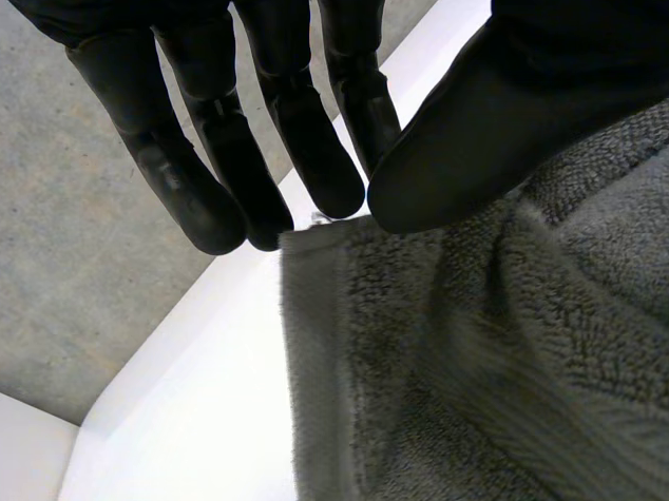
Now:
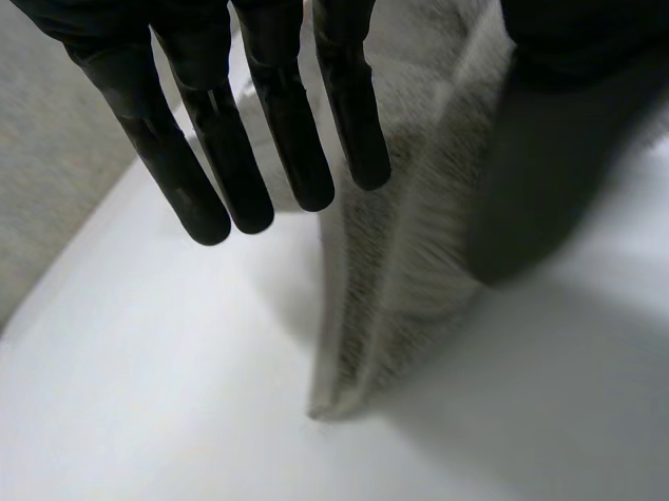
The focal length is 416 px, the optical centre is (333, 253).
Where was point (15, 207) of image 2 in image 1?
[110, 285]
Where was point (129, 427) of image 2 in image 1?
out of view
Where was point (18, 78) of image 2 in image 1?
[127, 154]
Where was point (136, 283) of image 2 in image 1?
[226, 427]
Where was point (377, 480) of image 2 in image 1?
out of view
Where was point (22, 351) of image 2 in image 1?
[96, 463]
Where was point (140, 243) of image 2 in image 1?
[234, 360]
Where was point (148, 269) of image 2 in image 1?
[242, 411]
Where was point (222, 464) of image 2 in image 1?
out of view
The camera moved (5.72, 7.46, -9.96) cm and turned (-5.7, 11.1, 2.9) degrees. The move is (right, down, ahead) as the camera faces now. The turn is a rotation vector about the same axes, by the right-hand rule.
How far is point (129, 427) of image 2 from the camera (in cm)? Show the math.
Same point in image 1: out of view, so can't triangulate
Depth ≈ 27.8 cm
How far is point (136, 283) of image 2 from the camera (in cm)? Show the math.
Same point in image 1: (226, 427)
Lens distortion: small
Corrected for the turn = (226, 427) rotated by (5.7, -11.1, -2.9) degrees = (149, 398)
Parallax in y = 398 − 283 = 115 px
Pixels from centre = 398 − 253 = 145 px
Depth = (focal length × move down − pixels from centre × move ahead) / parallax = (416 × 7.46 − 145 × (-9.96)) / 115 = (3103.36 − (-1444.2)) / 115 = 4547.56 / 115 = 39.5 cm
